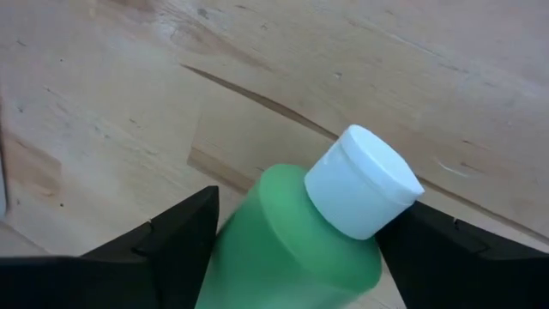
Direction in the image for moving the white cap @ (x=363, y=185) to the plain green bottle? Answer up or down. down
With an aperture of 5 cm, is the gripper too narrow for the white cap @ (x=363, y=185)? no
